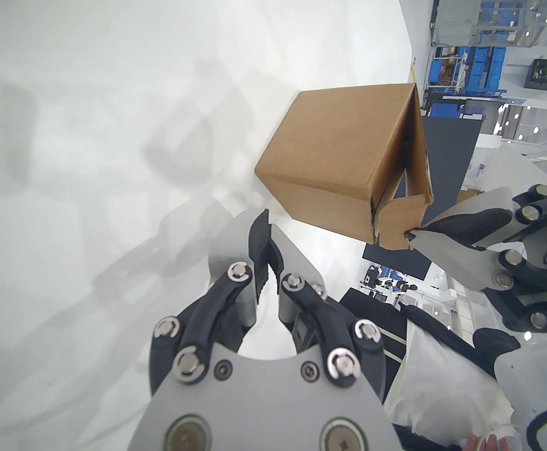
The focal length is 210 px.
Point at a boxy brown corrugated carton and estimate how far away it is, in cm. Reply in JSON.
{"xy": [340, 150], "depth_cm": 12.0}
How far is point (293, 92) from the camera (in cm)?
15.8
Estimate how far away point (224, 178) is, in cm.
13.0
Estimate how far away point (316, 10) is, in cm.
15.1
